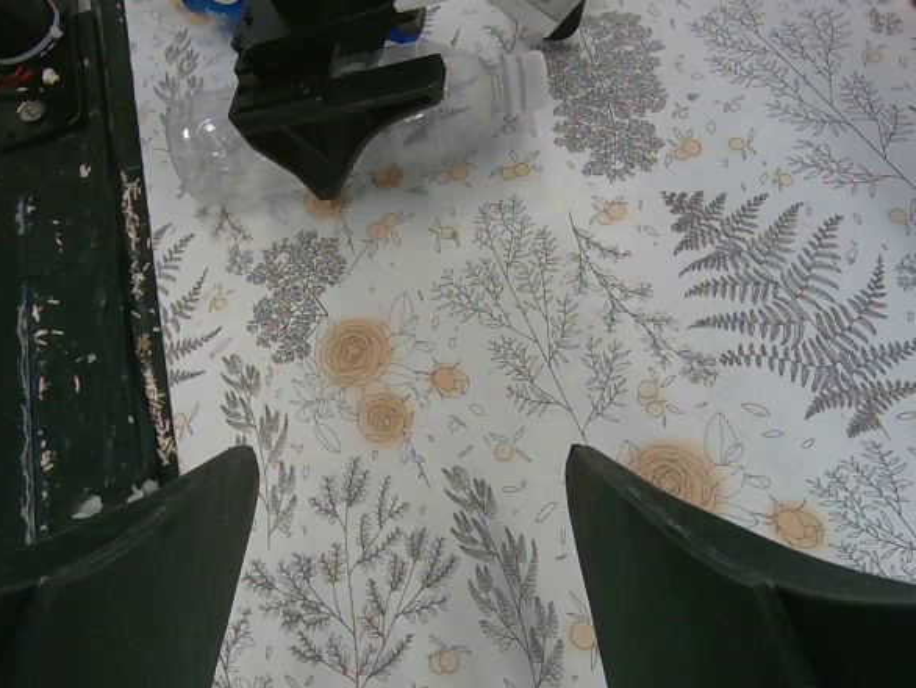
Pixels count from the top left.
From the fingertips, the distance to the white cap at 525,71 comes to thirty centimetres.
From where the picture was taken, the bottle at 219,168 is about thirty-six centimetres away.
To be in line with the bottle at 219,168, the fingertips should slide twelve centimetres left.
